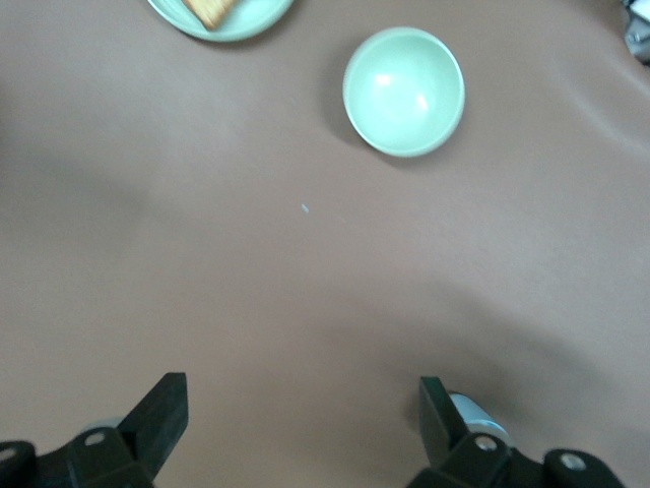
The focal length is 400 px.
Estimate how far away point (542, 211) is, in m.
0.519
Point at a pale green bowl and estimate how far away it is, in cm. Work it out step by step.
Pixel: (403, 92)
Opposite edges: (403, 26), (403, 157)
Apparent span = 157 − 26 = 131 px
True span ≈ 14.2 cm
Depth = focal length × true span / apparent span = 400 × 14.2 / 131 = 43.4 cm
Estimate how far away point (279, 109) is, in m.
0.487
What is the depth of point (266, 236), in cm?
51.1
